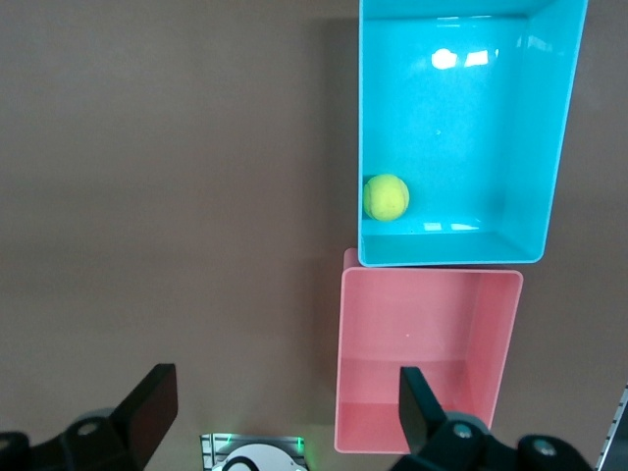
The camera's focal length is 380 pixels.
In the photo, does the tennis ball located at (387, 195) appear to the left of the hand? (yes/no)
No
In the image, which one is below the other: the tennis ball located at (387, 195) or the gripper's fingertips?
The gripper's fingertips
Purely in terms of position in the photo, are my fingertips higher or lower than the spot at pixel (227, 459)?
Higher
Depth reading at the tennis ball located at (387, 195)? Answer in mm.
510 mm
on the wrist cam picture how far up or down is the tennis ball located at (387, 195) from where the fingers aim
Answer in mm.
Up by 74 mm
